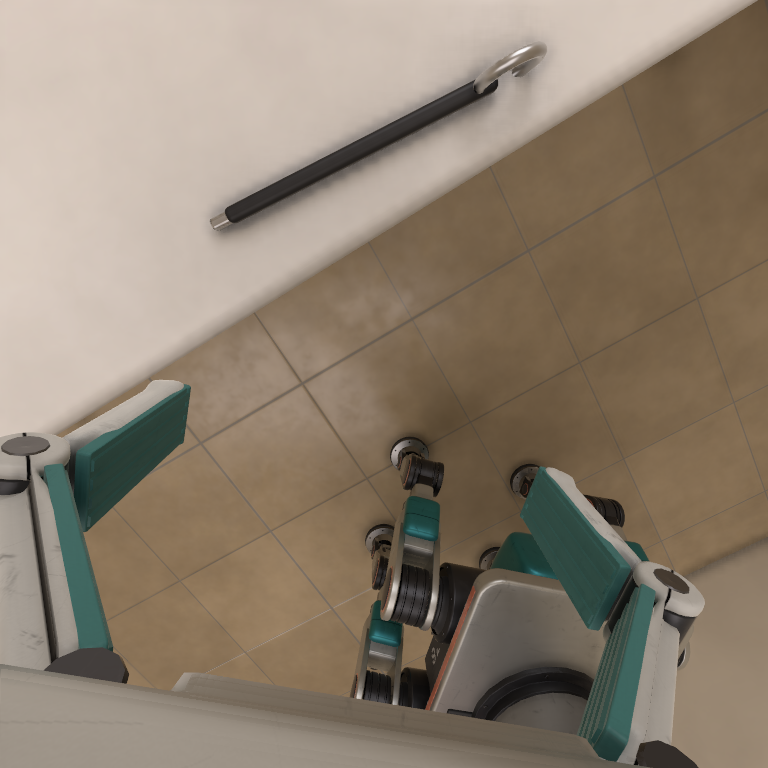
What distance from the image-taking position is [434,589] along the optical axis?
24.13 inches

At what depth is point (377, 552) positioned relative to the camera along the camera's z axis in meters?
0.95

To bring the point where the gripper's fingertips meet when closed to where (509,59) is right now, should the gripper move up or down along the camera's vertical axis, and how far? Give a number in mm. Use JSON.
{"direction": "up", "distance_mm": 162}

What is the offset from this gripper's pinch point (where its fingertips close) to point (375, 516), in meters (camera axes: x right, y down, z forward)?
(-0.015, 0.324, 0.961)

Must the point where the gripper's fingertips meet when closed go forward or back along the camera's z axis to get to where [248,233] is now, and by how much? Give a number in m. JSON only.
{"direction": "forward", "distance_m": 0.045}

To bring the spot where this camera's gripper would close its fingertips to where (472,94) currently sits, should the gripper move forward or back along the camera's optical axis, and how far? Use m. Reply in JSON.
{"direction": "forward", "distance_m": 0.024}

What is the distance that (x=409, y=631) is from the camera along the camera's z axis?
4.095 feet

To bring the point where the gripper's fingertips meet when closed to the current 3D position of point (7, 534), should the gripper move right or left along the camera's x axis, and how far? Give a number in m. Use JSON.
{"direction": "left", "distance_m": 0.067}

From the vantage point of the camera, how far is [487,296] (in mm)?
974

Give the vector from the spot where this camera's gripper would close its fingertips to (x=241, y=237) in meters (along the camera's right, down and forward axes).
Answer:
(-0.065, -0.103, 0.045)

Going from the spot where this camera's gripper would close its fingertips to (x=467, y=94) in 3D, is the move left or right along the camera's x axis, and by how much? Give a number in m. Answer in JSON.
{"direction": "right", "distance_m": 0.046}

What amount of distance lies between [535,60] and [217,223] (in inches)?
6.42

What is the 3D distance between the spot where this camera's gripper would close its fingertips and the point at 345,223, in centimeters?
11.9

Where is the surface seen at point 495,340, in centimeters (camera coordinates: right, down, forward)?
(26.4, -10.3, 100.5)

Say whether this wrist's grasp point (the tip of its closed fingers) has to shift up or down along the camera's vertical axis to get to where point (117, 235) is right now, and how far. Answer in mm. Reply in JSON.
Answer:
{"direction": "up", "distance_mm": 103}

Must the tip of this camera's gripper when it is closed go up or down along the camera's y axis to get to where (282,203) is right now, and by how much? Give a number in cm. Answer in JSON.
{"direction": "up", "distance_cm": 11.8}

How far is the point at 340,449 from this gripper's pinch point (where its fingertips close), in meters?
0.92

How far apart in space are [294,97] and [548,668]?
2.216ft

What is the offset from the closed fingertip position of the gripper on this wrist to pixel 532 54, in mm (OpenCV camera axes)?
(69, -164, 6)
